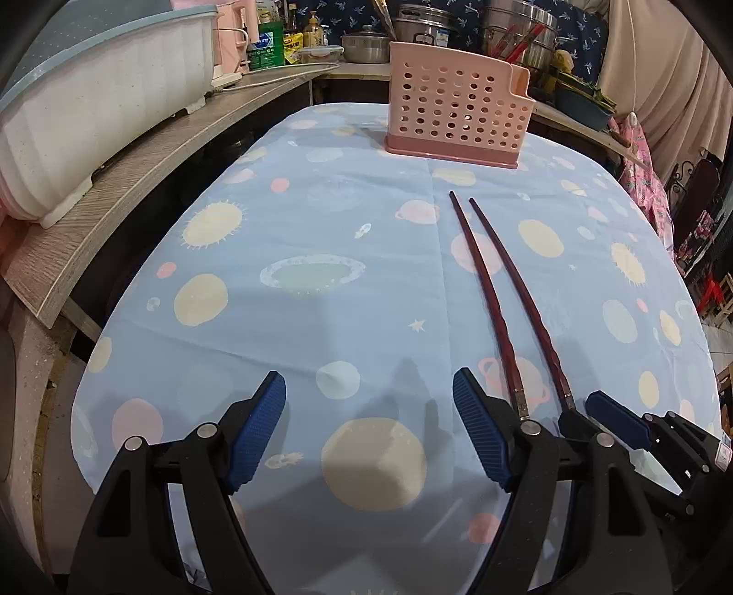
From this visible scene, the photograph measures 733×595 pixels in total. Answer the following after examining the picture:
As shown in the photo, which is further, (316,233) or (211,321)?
(316,233)

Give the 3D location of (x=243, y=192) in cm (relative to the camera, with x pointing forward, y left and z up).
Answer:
(26.2, 13.1, 11.0)

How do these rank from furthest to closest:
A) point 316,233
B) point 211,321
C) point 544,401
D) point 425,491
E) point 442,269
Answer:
1. point 316,233
2. point 442,269
3. point 211,321
4. point 544,401
5. point 425,491

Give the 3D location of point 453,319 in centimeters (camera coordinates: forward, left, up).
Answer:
(17.7, -5.6, -1.5)

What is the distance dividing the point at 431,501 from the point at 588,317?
0.184m

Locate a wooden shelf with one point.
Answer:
[114, 192]

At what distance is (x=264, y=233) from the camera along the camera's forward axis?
22.3 centimetres

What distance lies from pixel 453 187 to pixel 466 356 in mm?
188

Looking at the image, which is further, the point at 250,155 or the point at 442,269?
the point at 250,155

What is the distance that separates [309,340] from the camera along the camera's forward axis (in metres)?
0.167

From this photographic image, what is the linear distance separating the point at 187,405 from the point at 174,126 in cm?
37.8

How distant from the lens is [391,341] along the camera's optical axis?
0.168 m

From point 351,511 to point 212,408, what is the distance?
0.096 metres

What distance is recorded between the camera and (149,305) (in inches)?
6.96

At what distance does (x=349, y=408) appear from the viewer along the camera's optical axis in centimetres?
14.3

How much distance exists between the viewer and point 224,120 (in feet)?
0.890

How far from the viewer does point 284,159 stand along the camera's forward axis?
30.4 cm

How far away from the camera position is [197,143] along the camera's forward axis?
241 mm
